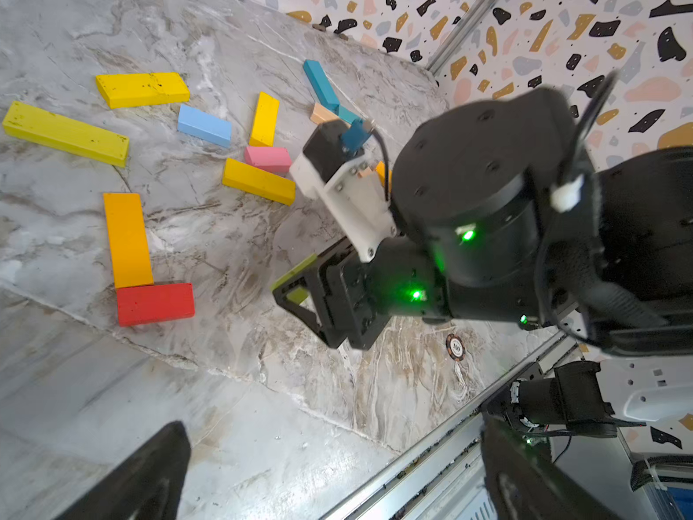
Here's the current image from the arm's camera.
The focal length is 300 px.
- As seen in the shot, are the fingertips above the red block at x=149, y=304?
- No
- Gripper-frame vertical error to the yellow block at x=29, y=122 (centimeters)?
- 7.6 cm up
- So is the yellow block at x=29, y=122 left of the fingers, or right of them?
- Left
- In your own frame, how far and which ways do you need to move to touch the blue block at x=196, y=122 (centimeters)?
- 16.3 cm to the left, 7.2 cm up and 32.5 cm forward
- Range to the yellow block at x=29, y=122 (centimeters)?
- About 26.9 cm
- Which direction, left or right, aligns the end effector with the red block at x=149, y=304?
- Left
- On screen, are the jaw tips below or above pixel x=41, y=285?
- Below
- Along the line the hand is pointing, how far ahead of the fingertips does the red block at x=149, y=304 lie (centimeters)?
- About 15.9 cm
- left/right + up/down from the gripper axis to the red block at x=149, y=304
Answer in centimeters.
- 16.3 cm to the left and 5.9 cm down
